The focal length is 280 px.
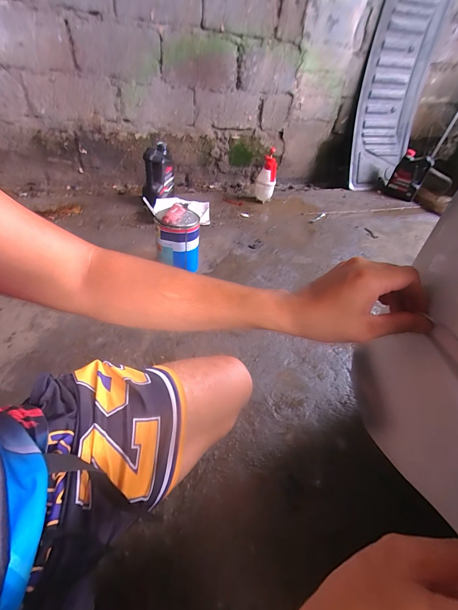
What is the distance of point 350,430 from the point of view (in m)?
0.705

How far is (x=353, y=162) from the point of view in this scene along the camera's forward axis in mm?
1780

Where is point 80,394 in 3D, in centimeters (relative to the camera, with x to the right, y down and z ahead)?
(-21.2, 12.8, 39.9)

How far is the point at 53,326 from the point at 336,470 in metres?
0.870

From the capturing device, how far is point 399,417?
0.965 ft

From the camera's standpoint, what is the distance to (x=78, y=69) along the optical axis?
1.326m

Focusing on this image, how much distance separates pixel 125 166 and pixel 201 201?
0.540 m

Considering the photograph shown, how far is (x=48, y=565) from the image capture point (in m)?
0.254

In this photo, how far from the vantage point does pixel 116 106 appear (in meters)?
1.486

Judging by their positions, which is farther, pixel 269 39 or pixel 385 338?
pixel 269 39

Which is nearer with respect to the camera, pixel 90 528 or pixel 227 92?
pixel 90 528

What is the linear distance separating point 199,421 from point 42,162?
169.2cm

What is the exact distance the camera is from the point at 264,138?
69.68 inches

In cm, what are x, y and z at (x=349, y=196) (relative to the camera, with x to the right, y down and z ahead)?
(78.7, -71.2, 182.9)

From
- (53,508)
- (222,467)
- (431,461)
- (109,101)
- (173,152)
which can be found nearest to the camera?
(431,461)

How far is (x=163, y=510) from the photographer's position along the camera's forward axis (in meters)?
0.548

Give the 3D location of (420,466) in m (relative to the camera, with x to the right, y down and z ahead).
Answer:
(0.187, 0.157, 0.273)

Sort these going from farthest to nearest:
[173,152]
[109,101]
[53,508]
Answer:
[173,152] > [109,101] > [53,508]

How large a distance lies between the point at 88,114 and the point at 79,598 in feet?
5.993

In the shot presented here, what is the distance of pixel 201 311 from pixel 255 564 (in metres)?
0.519

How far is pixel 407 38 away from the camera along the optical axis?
129.6 centimetres

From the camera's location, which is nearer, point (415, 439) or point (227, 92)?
point (415, 439)

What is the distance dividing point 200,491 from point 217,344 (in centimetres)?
40.0
